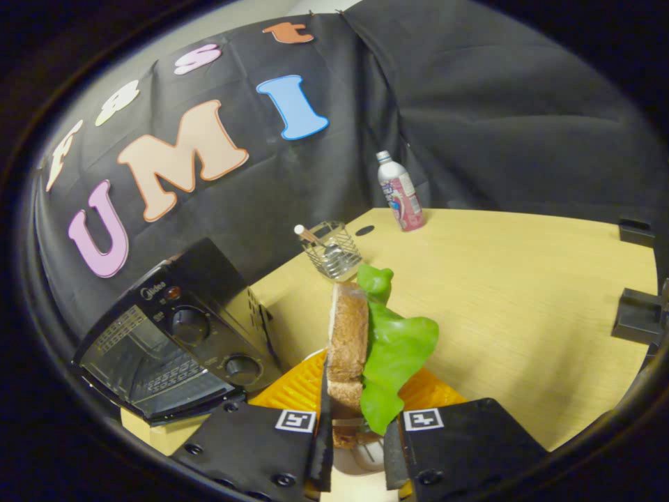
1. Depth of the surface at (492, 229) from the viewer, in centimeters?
About 31.6 cm from the camera.
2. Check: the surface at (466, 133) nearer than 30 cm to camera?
No
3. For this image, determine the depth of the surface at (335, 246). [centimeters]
Roughly 36.1 cm.
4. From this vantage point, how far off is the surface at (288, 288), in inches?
Depth: 18.5 in.
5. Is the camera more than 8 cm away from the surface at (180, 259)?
Yes
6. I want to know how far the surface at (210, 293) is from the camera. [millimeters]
Approximately 192 mm.
